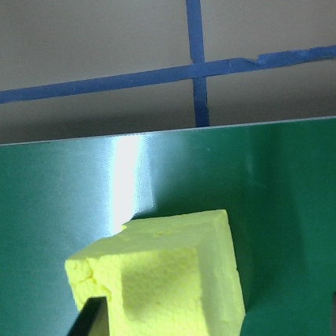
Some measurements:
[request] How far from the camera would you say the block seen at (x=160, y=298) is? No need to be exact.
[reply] 15 centimeters
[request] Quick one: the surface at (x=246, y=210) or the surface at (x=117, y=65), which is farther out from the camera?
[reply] the surface at (x=117, y=65)
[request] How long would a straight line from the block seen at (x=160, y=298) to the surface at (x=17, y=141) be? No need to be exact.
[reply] 22 centimeters
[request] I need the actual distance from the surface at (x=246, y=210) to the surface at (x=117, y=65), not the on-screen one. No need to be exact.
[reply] 15 centimeters
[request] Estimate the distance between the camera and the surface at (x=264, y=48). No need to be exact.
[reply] 24 centimeters
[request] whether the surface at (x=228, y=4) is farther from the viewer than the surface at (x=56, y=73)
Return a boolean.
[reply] false
